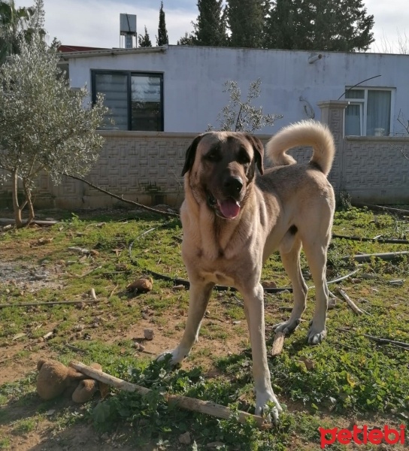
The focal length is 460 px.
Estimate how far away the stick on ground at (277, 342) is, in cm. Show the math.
Edge pixels: (280, 332), (275, 356)
Actual size: about 20.7 cm
Apparent size = sqrt((280 - 275)^2 + (356 - 332)^2) = 25 px
Distance from the camera = focal length * actual size / apparent size = 460 * 20.7 / 25 = 380.9 cm
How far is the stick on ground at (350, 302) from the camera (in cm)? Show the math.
Edge pixels: (337, 289), (362, 314)
Actual size: about 36.6 cm
Apparent size = sqrt((362 - 337)^2 + (314 - 289)^2) = 35 px
Distance from the camera = focal length * actual size / apparent size = 460 * 36.6 / 35 = 481.0 cm
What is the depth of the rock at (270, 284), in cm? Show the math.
Edge pixels: (261, 284), (276, 284)
Actual size: about 16.9 cm
Apparent size = 276 - 261 = 15 px
Distance from the camera = focal length * actual size / apparent size = 460 * 16.9 / 15 = 518.3 cm
